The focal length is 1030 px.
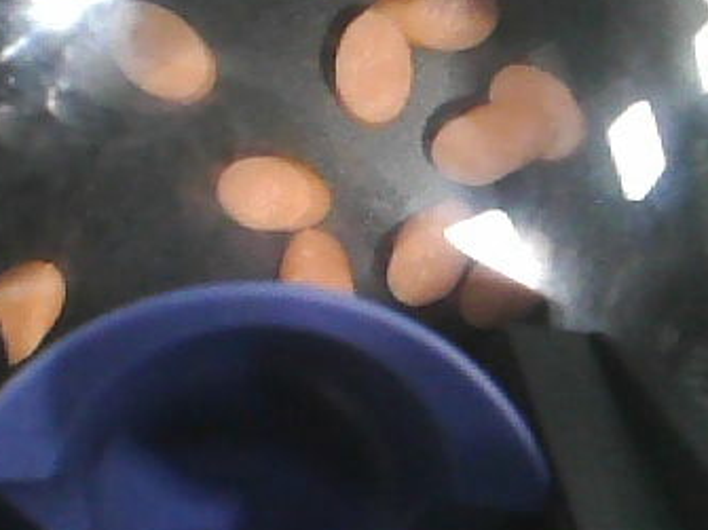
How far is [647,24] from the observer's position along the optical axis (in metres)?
0.210

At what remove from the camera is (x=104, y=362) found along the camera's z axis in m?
0.096

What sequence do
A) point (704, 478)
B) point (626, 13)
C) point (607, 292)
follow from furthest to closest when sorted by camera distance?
point (607, 292) → point (626, 13) → point (704, 478)

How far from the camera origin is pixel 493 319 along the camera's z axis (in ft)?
0.818

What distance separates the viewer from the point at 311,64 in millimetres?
224

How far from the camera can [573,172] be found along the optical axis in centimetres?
23.4

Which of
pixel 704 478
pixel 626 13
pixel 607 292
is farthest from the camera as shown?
pixel 607 292

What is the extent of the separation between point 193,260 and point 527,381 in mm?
136

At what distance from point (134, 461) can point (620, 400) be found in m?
0.048

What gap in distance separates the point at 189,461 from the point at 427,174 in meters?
0.138

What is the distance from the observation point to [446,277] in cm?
24.5

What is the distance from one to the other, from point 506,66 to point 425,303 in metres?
0.057

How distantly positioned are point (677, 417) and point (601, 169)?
13.7 centimetres

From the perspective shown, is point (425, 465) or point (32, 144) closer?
point (425, 465)

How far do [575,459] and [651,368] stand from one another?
1.5 centimetres

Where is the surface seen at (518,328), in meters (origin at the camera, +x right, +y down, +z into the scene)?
(0.017, 0.006, 0.112)

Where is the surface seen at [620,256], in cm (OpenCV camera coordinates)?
(5.7, -0.2, 23.2)

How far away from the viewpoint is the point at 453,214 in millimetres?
241

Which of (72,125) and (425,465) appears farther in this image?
(72,125)

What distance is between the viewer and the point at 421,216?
23.9cm

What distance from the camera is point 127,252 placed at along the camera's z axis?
0.752ft

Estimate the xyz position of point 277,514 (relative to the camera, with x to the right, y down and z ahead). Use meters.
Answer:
(-0.008, 0.025, 0.110)
